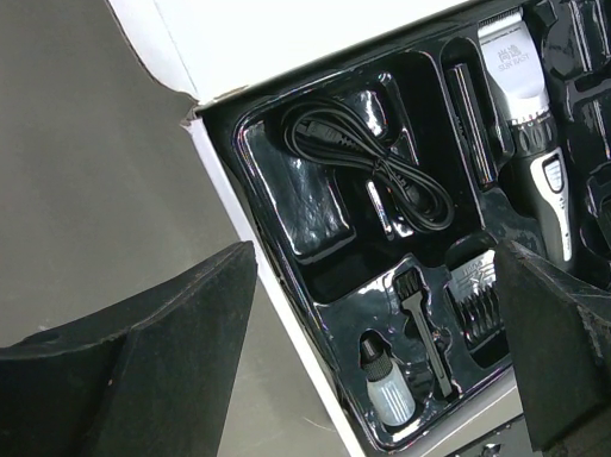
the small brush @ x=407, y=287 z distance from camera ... 237 mm.
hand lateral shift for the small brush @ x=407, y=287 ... Right by 18 mm.
